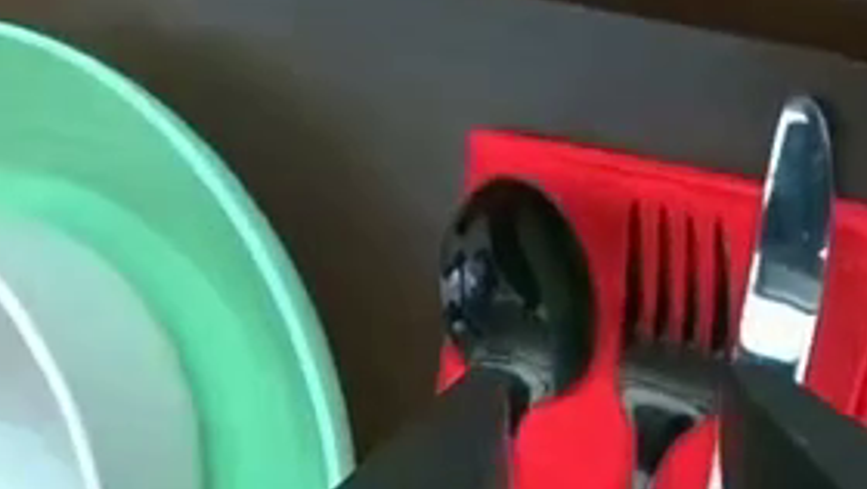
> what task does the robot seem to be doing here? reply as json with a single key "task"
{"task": "setting the table"}
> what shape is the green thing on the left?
it looks round, with a curved rim.
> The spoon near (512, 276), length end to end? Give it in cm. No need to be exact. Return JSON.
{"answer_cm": 5}
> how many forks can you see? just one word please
one
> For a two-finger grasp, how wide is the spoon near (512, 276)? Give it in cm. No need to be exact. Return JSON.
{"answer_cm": 4}
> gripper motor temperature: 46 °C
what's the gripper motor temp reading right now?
46 °c
